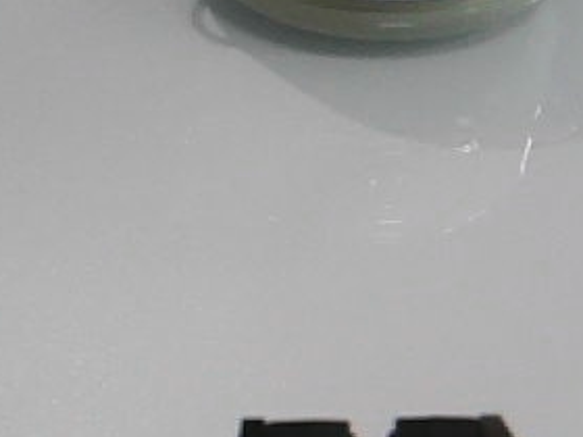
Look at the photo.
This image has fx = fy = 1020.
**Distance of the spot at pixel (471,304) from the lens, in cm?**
44.4 centimeters

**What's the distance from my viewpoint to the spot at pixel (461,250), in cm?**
47.0 centimeters

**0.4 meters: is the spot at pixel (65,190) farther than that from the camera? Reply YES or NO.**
YES

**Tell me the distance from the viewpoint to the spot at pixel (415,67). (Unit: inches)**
23.4 inches

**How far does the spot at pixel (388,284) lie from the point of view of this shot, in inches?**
17.8 inches

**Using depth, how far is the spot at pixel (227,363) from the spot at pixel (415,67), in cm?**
24.8 centimeters

